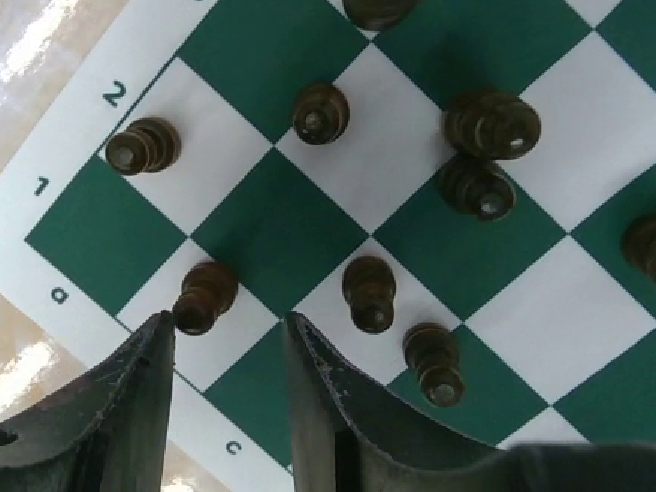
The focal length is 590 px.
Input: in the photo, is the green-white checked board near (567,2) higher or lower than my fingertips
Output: Higher.
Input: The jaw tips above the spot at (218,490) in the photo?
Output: Yes.
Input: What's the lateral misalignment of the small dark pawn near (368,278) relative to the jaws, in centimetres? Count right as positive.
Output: +3.7
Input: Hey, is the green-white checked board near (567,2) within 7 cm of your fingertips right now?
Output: No.
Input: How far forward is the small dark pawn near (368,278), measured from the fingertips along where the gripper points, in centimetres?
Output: 1.4
